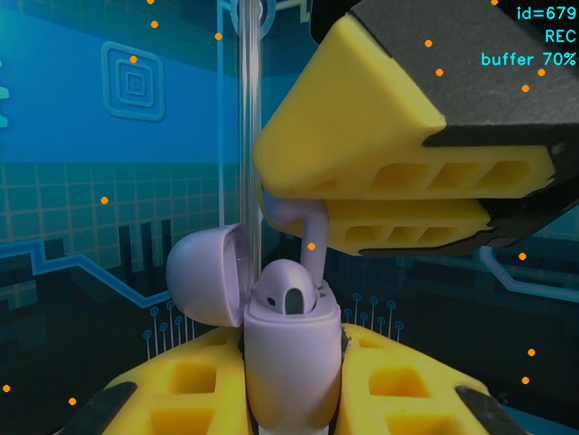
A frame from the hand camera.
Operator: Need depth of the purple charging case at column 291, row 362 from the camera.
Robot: Roughly 6.3 cm.
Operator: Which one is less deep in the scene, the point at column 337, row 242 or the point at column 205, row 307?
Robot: The point at column 205, row 307 is the nearer one.
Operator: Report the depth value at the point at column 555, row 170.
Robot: Looks like 7.3 cm.
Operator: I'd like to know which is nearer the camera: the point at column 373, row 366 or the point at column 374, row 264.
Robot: The point at column 373, row 366 is closest.
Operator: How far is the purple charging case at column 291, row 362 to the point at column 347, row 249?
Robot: They're about 5.0 cm apart.
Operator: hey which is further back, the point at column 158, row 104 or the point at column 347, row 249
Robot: the point at column 158, row 104
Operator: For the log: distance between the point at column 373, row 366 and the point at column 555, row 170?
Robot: It's about 5.5 cm.
